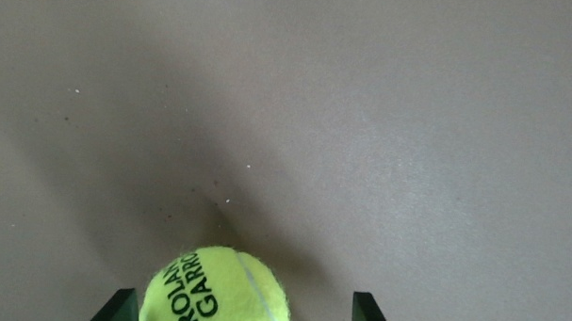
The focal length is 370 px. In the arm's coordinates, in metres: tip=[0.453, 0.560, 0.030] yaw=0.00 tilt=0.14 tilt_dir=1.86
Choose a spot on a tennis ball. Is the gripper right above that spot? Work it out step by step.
Tennis ball: at (215, 316)
Where the gripper would land: (248, 300)
Offset right in the picture ≈ -0.011 m
Offset up in the picture ≈ 0.003 m
Picture right, in the arm's axes = (cos(yaw), sin(yaw)) = (cos(0.00), sin(0.00)) = (1.000, 0.000)
Picture up, in the arm's axes = (-sin(yaw), cos(yaw)) = (0.000, 1.000)
Move = offset right · picture right + offset up · picture up = -0.011 · (1.000, 0.000) + 0.003 · (0.000, 1.000) = (-0.011, 0.003) m
New position = tip + move = (0.453, 0.560) + (-0.011, 0.003) = (0.442, 0.563) m
Distance to move = √((-0.011)² + 0.003²) = 0.011 m
Lined up (within 0.02 m)? 0.011 < 0.02, so yes
